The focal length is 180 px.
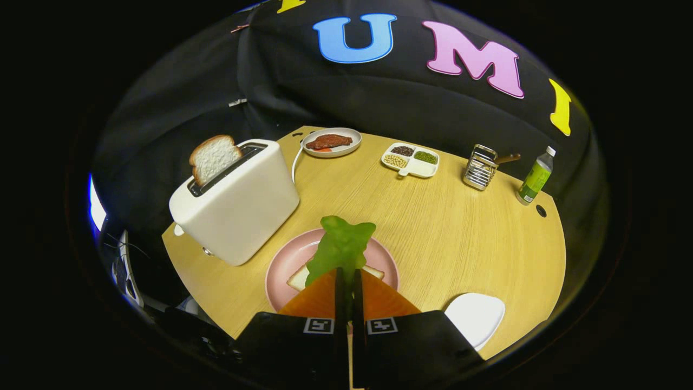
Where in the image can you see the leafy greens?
(341, 246)

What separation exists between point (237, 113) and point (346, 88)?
1.952 feet

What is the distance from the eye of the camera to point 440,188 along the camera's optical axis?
402 mm

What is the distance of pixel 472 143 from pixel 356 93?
1.580ft

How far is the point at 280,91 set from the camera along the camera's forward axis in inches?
26.08

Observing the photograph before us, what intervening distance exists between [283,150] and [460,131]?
63.9cm

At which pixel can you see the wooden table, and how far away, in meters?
(460,244), 0.290 meters

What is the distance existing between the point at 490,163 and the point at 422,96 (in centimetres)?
34.4

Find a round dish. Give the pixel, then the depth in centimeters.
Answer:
(332, 142), 54.7 centimeters

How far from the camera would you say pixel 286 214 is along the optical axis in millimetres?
339

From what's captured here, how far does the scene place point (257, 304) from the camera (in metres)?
0.23

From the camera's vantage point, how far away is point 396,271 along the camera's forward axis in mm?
232

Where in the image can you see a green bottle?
[536,176]

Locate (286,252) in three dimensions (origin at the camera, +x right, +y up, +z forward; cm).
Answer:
(-11.0, -9.7, 27.2)

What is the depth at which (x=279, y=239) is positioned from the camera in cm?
32.6

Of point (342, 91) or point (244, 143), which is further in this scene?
point (342, 91)

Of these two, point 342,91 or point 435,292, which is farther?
point 342,91

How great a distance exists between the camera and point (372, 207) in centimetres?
37.0

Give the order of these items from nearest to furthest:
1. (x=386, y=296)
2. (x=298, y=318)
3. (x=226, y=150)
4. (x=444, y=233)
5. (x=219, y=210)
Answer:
1. (x=298, y=318)
2. (x=386, y=296)
3. (x=219, y=210)
4. (x=226, y=150)
5. (x=444, y=233)

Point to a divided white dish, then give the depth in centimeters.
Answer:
(410, 160), 46.8 centimeters

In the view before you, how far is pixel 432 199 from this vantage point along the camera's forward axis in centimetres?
37.7

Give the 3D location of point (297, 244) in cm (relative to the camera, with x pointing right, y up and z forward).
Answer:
(-9.3, -8.3, 28.6)

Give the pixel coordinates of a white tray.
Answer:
[475, 317]
